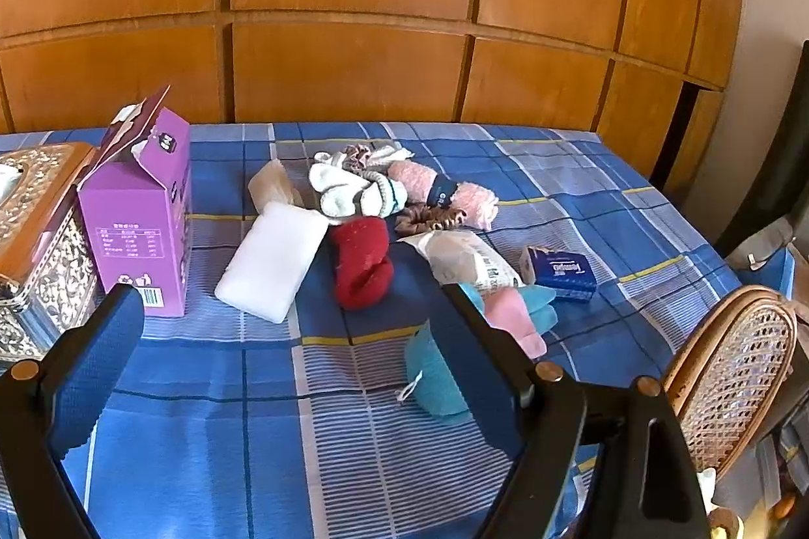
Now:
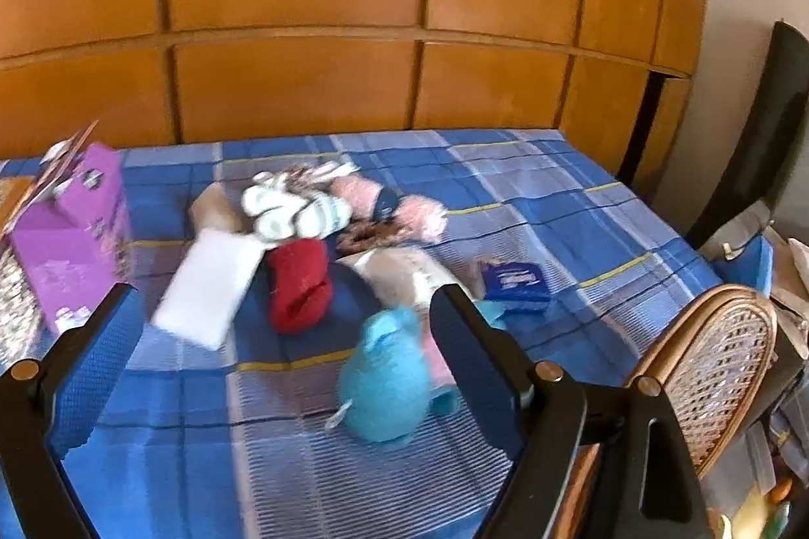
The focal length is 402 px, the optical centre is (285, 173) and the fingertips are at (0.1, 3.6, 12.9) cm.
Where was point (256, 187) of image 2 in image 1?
[319, 165]
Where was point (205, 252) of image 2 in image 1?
[271, 225]
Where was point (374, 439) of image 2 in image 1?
[439, 413]
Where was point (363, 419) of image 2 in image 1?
[431, 393]
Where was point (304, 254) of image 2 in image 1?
[368, 232]
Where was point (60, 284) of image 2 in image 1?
[126, 248]
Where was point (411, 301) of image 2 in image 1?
[472, 281]
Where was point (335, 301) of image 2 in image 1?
[396, 279]
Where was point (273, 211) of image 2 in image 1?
[337, 188]
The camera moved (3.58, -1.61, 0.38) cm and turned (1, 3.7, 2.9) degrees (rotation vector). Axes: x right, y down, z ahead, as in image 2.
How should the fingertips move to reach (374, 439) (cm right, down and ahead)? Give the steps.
Same point in image 1: (439, 413)
Lens distortion: too large to triangulate
Depth by eye ≈ 19.9 cm
Right of the camera ≈ 5.4 cm
Down from the camera ≈ 16.0 cm
Offset = (right, down, depth) - fingertips = (5.4, 16.0, 19.9) - (0.1, 3.6, 12.9) = (5.3, 12.4, 7.0) cm
Between the fingers? no
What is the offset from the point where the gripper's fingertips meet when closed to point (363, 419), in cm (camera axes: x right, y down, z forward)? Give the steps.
Same point in image 1: (431, 393)
Lens distortion: too large to triangulate
Depth by eye ≈ 19.9 cm
Right of the camera ≈ 4.5 cm
Down from the camera ≈ 14.3 cm
Offset = (right, down, depth) - fingertips = (4.5, 14.3, 19.9) - (0.1, 3.6, 12.9) = (4.4, 10.7, 7.0) cm
Between the fingers? no
